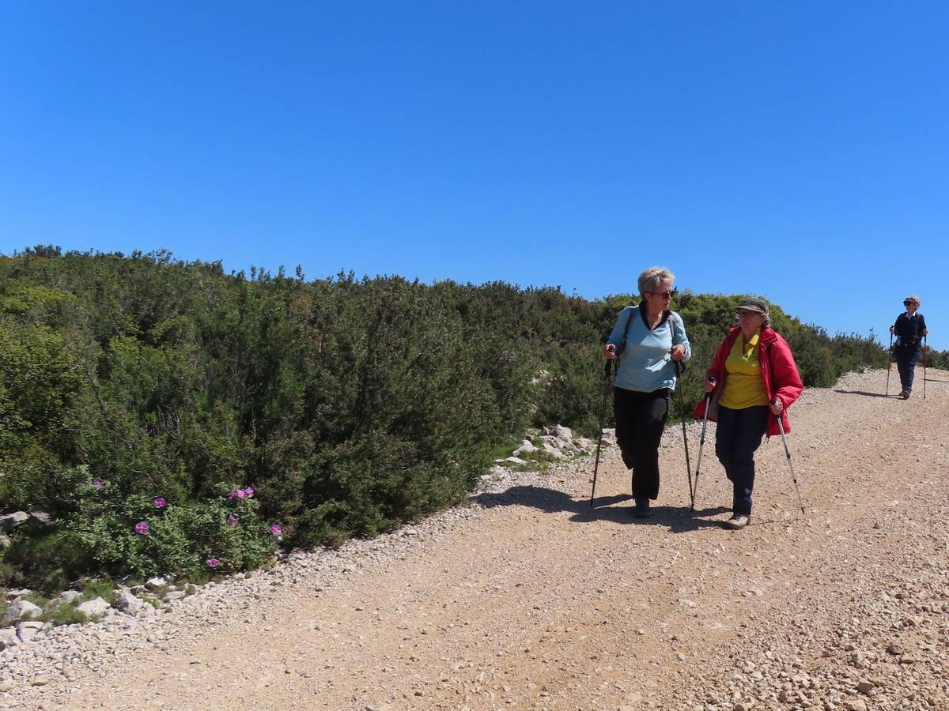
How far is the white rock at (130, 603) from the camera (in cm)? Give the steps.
Endpoints: (119, 594), (142, 610)
True span ~ 19.4 cm
Apparent span = sqrt((142 - 119)**2 + (610 - 594)**2) = 28 px
Focal length ~ 670 px
Distance from the camera = focal length * true span / apparent span = 670 * 19.4 / 28 = 464.2 cm
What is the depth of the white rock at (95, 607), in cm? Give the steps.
Endpoints: (78, 612), (109, 602)
True span ~ 21.7 cm
Apparent span = sqrt((109 - 78)**2 + (612 - 602)**2) = 33 px
Distance from the camera = focal length * true span / apparent span = 670 * 21.7 / 33 = 440.6 cm
